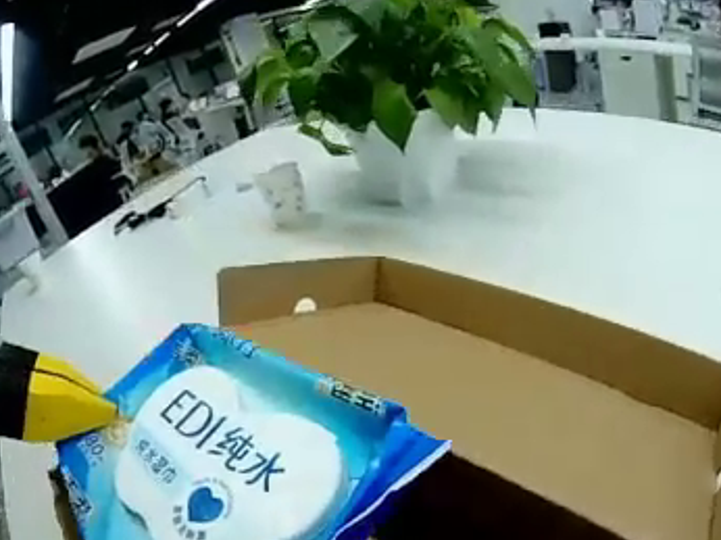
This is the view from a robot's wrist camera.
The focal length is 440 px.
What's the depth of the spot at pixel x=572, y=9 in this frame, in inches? 158.8 in or so.
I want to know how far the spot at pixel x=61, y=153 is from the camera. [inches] Depth: 189.5 in.
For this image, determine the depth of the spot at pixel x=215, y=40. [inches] The camera is 221.9 in from the spot at pixel x=215, y=40.
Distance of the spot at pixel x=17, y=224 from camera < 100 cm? No.
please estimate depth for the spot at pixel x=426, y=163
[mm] It's roughly 566 mm from the lens.
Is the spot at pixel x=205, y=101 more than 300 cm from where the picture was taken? Yes.
